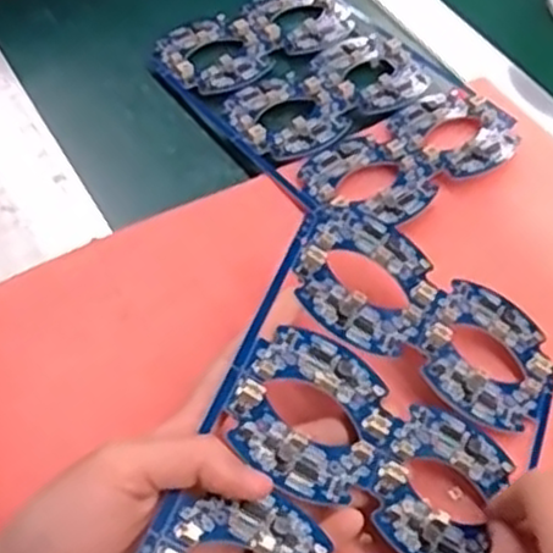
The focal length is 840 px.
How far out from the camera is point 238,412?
318 millimetres

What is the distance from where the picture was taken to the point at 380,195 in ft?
1.430

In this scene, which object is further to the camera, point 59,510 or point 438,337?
point 438,337

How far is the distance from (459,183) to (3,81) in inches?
10.47

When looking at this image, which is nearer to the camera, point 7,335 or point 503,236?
point 7,335

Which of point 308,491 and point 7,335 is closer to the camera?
point 308,491

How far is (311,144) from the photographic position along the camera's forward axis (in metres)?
0.462

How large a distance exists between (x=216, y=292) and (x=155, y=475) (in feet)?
0.444

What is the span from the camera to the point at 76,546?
0.278 meters

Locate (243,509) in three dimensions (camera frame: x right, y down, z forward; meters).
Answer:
(-0.012, 0.084, 0.302)

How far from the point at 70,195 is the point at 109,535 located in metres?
0.211

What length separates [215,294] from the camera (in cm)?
40.4

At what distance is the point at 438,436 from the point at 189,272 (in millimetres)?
142

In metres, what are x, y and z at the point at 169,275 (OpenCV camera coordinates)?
(-0.051, -0.001, 0.403)

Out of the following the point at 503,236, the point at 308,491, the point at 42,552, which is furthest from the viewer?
the point at 503,236

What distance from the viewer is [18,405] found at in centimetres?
35.7

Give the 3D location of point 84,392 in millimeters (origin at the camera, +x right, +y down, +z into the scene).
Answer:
(-83, 50, 365)

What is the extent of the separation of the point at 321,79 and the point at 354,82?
0.021 meters

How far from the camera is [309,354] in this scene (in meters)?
0.340

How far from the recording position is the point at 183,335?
1.279 feet

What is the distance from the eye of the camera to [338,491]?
1.050 ft

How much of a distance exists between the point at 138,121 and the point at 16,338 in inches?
6.70

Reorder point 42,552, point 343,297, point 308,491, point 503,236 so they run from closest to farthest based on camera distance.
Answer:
point 42,552, point 308,491, point 343,297, point 503,236
